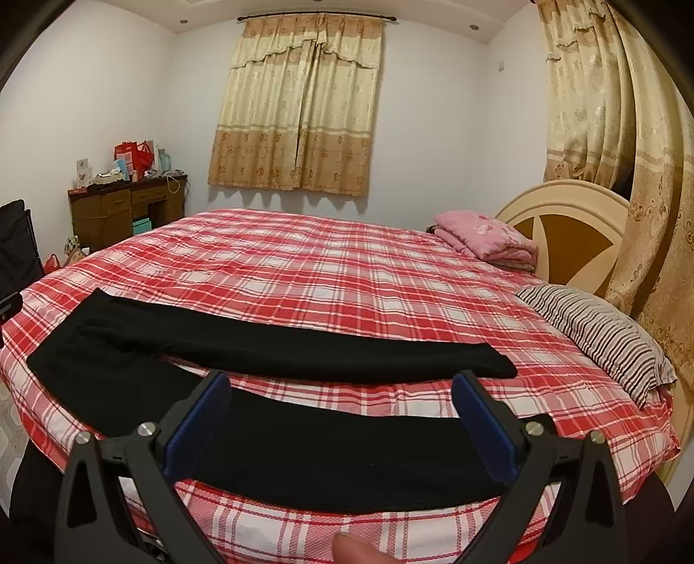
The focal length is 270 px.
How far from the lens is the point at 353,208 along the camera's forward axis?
2305 millimetres

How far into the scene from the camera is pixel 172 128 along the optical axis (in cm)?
193.8

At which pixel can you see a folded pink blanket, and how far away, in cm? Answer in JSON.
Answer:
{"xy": [486, 237], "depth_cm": 105.6}

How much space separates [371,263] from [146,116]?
2.888 m

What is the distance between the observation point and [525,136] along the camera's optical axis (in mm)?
1171

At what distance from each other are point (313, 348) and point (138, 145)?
264.1 cm

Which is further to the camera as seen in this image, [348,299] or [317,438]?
[348,299]

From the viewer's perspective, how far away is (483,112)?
1719mm

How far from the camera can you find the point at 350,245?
975 mm

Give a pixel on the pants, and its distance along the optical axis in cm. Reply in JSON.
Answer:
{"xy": [304, 451], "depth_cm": 23.1}

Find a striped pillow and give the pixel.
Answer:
(603, 330)

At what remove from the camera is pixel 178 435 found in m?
0.064

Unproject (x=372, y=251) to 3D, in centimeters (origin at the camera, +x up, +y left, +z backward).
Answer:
(16.5, -11.7, -94.2)

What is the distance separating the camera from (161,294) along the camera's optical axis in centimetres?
46.9

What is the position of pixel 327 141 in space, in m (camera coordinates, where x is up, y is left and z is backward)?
(1.346, 0.108, -2.002)

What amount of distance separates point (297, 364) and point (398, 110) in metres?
2.388

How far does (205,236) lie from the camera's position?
86.9 centimetres

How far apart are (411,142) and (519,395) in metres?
2.291

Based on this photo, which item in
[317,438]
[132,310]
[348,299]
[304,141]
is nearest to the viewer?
[317,438]

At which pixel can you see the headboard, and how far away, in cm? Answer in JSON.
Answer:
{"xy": [560, 213], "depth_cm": 95.1}

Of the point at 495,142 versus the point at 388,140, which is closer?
the point at 495,142
